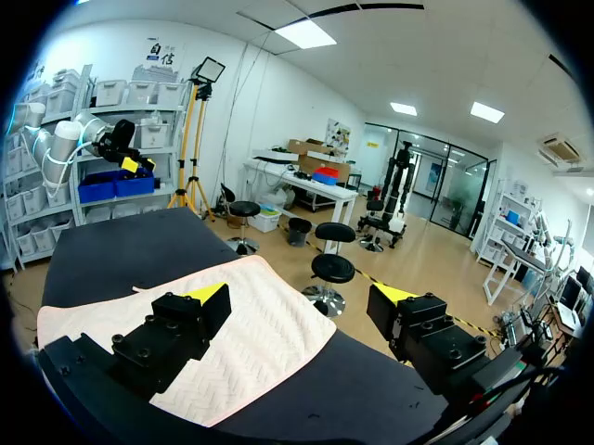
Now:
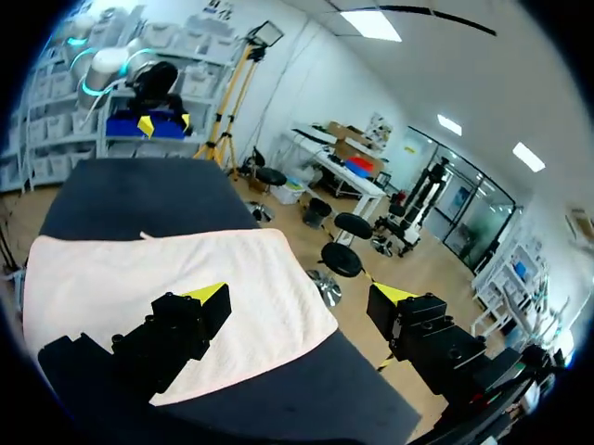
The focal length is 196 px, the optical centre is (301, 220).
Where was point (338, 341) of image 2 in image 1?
[340, 341]
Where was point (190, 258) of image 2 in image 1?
hidden
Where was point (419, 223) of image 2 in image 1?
[401, 211]
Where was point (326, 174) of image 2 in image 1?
[298, 192]
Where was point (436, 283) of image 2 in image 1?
[436, 260]
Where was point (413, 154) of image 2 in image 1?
[377, 148]
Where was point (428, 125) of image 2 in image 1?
[384, 116]
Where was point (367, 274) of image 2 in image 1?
[364, 275]
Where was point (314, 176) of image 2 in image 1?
[287, 197]
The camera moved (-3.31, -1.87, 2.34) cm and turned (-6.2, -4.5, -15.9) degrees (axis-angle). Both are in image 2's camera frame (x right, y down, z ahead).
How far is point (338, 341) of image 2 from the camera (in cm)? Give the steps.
Match in image 1: (340, 341)
Lens distortion: too large to triangulate
Estimated depth ≈ 34.3 cm
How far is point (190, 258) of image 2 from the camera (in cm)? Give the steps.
Match in image 1: hidden, so can't triangulate
Estimated depth ≈ 36.1 cm
